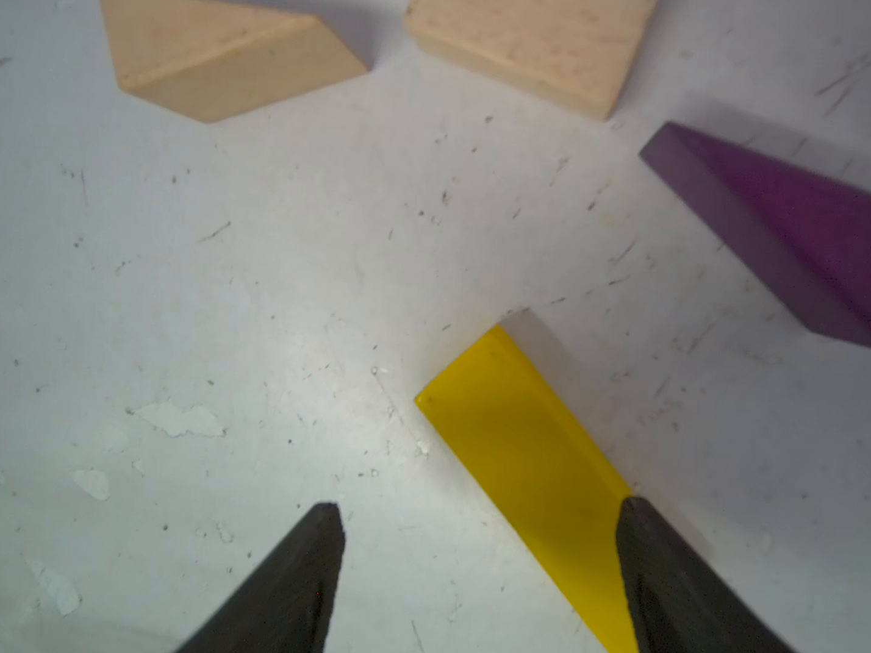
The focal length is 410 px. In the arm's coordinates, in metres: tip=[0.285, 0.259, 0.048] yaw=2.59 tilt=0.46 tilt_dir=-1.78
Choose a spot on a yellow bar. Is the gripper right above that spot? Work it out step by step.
Yellow bar: pixel (508, 428)
Where the gripper would land: (488, 487)
Error right in the picture ~ 0.006 m
Error up in the picture ~ 0.015 m
Picture right, in the arm's axes = (cos(yaw), sin(yaw)) = (cos(2.59), sin(2.59)) = (-0.852, 0.524)
Picture up, in the arm's axes = (-sin(yaw), cos(yaw)) = (-0.524, -0.852)
Move = error right * picture right + error up * picture up = 0.006 * (-0.852, 0.524) + 0.015 * (-0.524, -0.852) = (-0.013, -0.010) m
Target = tip + move = (0.285, 0.259) + (-0.013, -0.010) = (0.272, 0.249) m
Distance to move = sqrt((-0.013)**2 + (-0.010)**2) = 0.016 m
Lined up (within 0.02 m)? 0.016 < 0.02, so yes
